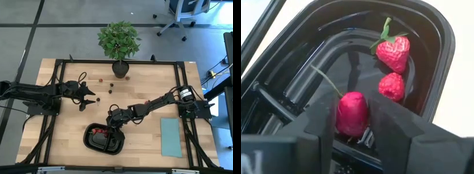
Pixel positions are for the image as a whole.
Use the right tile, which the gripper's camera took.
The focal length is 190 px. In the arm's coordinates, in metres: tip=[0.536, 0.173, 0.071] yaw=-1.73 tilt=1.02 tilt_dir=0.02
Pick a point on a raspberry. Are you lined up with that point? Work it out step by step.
Raspberry: at (392, 86)
Spot straight below the gripper: (368, 140)
Gap right in the image ≈ 0.028 m
Gap up in the image ≈ 0.042 m
Image right, in the arm's axes = (cos(yaw), sin(yaw)) = (cos(-1.73), sin(-1.73)) = (-0.159, -0.987)
Image up, in the arm's axes = (-sin(yaw), cos(yaw)) = (0.987, -0.159)
Move = gap right × image right + gap up × image up = 0.028 × (-0.159, -0.987) + 0.042 × (0.987, -0.159) = (0.037, -0.034) m
New position = tip + move = (0.536, 0.173) + (0.037, -0.034) = (0.573, 0.139) m
Length of the move = √(0.037² + (-0.034)²) = 0.050 m
Lined up (within 0.02 m)? 0.050 ≥ 0.02, so no
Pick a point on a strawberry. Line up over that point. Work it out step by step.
Strawberry: at (394, 52)
Spot straight below the gripper: (368, 140)
Gap right in the image ≈ 0.036 m
Gap up in the image ≈ 0.074 m
Image right, in the arm's axes = (cos(yaw), sin(yaw)) = (cos(-1.73), sin(-1.73)) = (-0.159, -0.987)
Image up, in the arm's axes = (-sin(yaw), cos(yaw)) = (0.987, -0.159)
Move = gap right × image right + gap up × image up = 0.036 × (-0.159, -0.987) + 0.074 × (0.987, -0.159) = (0.067, -0.047) m
New position = tip + move = (0.536, 0.173) + (0.067, -0.047) = (0.603, 0.126) m
Length of the move = √(0.067² + (-0.047)²) = 0.082 m
Lined up already (within 0.02 m)? 0.082 ≥ 0.02, so no
